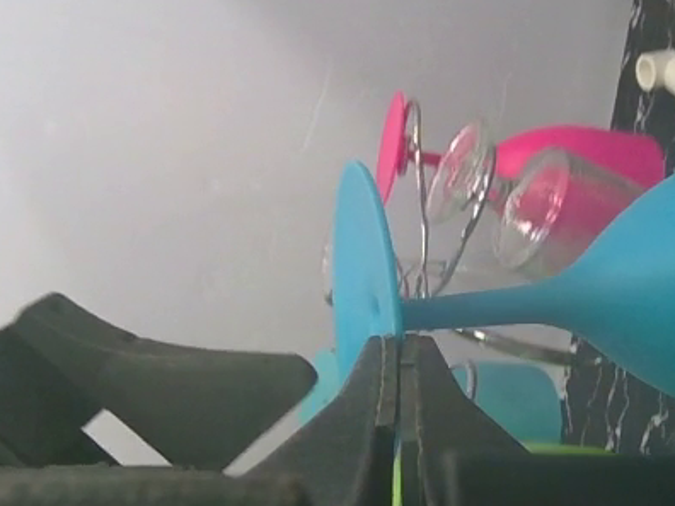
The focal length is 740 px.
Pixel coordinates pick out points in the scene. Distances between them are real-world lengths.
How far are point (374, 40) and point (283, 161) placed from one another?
0.169 metres

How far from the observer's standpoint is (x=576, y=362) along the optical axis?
2.584 ft

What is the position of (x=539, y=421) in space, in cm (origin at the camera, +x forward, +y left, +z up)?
(50.8, -14.3, -11.9)

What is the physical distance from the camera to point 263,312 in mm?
794

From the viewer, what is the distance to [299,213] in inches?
31.48

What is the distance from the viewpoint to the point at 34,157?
0.734m

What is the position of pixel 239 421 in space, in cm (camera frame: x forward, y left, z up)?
(27.9, 3.5, -6.2)

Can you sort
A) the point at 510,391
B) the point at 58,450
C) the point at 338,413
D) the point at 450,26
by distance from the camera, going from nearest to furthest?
the point at 338,413 < the point at 58,450 < the point at 510,391 < the point at 450,26

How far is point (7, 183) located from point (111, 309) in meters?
0.152

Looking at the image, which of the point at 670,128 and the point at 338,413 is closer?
the point at 338,413

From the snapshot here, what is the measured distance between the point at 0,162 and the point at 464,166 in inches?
20.84

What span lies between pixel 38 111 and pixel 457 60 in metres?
0.443

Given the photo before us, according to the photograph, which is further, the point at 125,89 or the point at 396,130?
the point at 125,89

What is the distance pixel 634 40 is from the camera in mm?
805

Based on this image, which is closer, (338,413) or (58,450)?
(338,413)

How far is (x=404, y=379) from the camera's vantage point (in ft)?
0.378

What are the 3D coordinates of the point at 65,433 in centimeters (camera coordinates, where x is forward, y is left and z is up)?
(27.4, 9.6, -6.5)

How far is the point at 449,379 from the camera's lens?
0.373ft

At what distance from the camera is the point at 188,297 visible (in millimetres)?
774

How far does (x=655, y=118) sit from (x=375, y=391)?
2.392 ft

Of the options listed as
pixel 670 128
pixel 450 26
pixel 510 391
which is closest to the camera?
pixel 510 391

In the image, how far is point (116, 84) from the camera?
750 mm

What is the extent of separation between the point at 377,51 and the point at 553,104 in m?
0.228
